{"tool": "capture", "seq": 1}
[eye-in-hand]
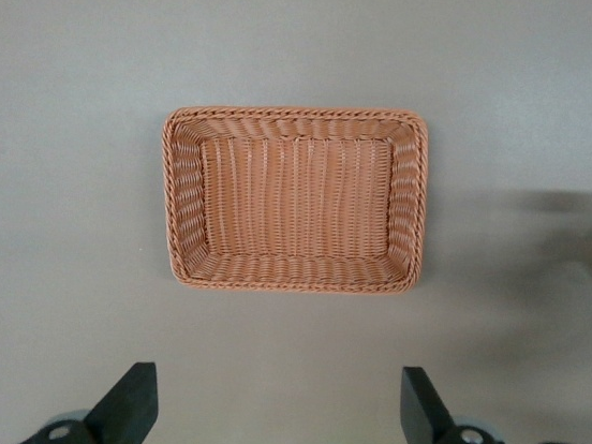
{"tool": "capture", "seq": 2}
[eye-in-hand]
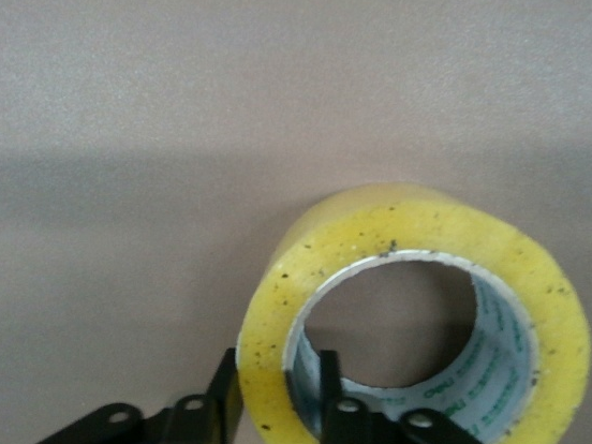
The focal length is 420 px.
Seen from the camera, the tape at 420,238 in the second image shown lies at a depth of 11.4 cm.
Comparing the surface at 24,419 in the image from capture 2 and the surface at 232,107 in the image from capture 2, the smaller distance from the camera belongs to the surface at 232,107 in the image from capture 2.
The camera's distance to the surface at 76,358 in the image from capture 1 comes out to 68.0 cm.
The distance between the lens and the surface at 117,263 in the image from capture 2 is 17.7 cm.
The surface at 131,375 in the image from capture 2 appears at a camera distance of 18.7 cm.
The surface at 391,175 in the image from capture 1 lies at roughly 59.2 cm from the camera.
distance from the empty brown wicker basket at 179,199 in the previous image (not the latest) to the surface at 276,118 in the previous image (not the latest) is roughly 17.3 cm
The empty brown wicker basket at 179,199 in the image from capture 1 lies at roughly 57.6 cm from the camera.
